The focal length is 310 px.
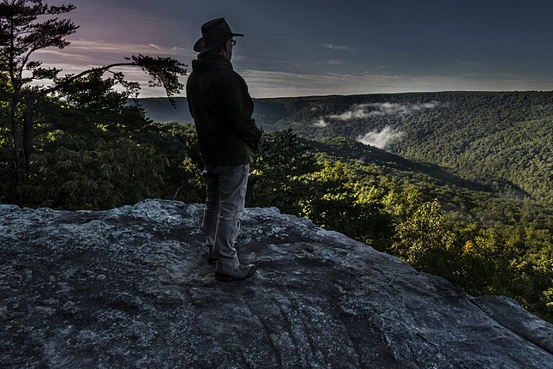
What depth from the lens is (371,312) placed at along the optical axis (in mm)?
3329

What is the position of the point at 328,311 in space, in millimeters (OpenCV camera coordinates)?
(565, 1329, 3349)

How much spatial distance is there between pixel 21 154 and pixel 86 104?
3359 mm

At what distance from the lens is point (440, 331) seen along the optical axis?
3235 millimetres

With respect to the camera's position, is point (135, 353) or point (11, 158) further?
point (11, 158)

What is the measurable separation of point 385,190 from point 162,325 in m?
47.8

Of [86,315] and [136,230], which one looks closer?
[86,315]

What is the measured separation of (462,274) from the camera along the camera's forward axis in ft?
59.5

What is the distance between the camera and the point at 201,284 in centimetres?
375

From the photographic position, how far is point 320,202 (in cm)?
1921

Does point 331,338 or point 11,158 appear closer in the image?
point 331,338

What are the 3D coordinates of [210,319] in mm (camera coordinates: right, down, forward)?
(-615, 1282, 3125)

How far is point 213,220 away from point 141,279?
41.0 inches

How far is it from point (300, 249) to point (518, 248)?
51.8 m

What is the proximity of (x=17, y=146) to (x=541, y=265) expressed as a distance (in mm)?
36510

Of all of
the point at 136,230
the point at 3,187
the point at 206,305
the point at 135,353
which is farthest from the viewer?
the point at 3,187

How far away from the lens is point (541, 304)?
61.4 feet

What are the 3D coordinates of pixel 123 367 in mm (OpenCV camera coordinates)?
(-1159, 1392, 2579)

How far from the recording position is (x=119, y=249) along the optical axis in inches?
177

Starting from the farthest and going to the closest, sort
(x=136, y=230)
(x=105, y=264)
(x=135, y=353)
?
1. (x=136, y=230)
2. (x=105, y=264)
3. (x=135, y=353)

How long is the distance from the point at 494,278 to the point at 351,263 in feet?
59.4

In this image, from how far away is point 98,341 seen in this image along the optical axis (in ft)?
9.34

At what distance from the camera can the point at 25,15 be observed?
37.6ft
